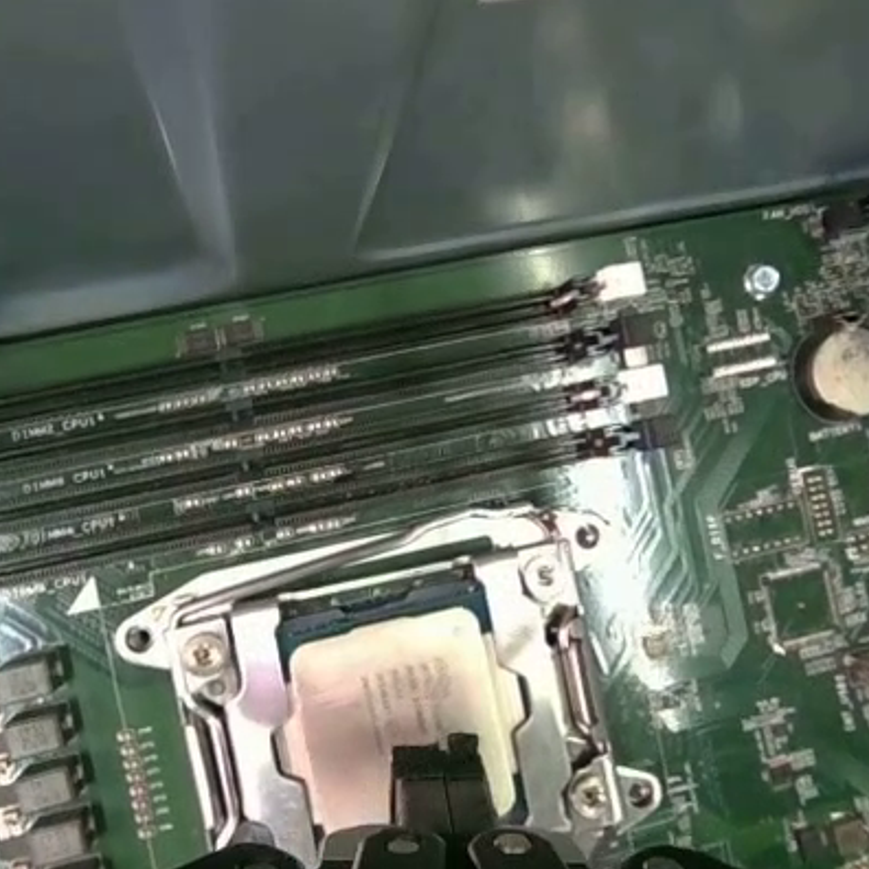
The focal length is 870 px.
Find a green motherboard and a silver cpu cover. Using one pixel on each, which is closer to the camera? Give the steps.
Green motherboard: at (707, 385), depth ≈ 19.1 cm
Silver cpu cover: at (321, 659), depth ≈ 17.0 cm
Compare the depths: 17.0 < 19.1
Answer: silver cpu cover
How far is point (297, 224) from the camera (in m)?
0.145
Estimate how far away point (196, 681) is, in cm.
16.9
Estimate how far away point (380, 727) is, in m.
0.170
